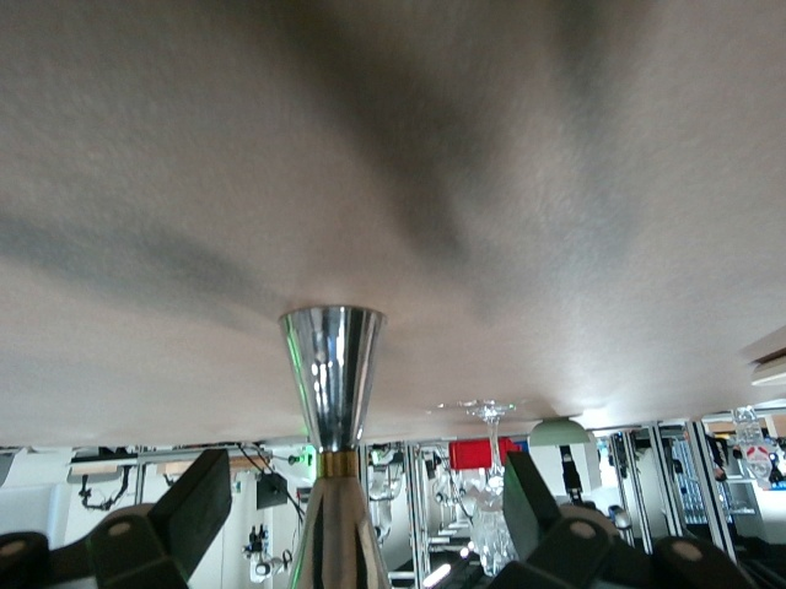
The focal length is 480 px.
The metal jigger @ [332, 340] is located 2 inches from the end effector's fingertips.
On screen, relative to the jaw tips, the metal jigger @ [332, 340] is higher.
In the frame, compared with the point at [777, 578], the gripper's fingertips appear higher.
